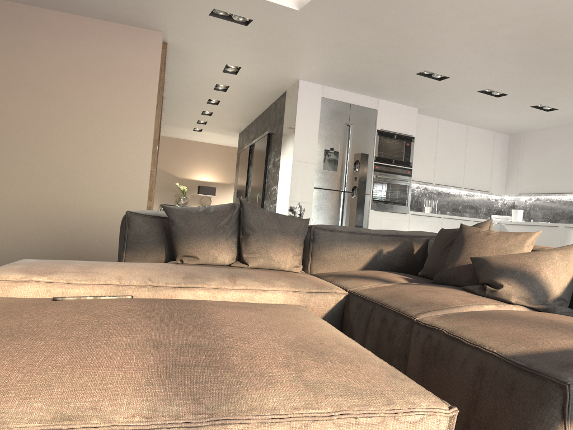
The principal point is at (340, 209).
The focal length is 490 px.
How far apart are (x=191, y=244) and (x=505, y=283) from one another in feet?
5.23

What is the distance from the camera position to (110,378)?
2.66 feet

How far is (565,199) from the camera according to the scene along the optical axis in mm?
7773

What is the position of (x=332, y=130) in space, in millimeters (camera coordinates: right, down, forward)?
(-104, -1043, 6471)

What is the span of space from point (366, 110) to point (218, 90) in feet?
7.18

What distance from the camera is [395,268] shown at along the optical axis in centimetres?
320

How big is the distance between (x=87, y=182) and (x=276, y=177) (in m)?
2.66

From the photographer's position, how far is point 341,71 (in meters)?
5.76

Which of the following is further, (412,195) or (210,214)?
(412,195)

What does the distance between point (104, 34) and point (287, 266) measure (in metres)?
3.51

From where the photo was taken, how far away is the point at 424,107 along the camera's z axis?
7072mm

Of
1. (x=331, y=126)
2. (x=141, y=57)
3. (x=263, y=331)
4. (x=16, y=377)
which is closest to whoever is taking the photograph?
(x=16, y=377)

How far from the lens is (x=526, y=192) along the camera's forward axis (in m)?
8.03

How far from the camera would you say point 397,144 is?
7.00 metres

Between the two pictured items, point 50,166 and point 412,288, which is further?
point 50,166

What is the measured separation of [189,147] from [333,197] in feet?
22.3

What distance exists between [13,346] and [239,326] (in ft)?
1.46

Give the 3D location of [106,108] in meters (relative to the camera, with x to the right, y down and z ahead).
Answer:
(-2.28, -0.99, 4.81)

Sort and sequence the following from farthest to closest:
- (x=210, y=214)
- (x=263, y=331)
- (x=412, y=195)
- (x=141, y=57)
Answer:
(x=412, y=195)
(x=141, y=57)
(x=210, y=214)
(x=263, y=331)

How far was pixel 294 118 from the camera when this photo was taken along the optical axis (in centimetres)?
629

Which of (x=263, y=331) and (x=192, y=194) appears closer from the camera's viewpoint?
(x=263, y=331)

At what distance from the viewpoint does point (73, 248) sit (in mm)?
4704

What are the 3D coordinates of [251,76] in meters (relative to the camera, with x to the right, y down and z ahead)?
(-1.14, -1.70, 6.29)
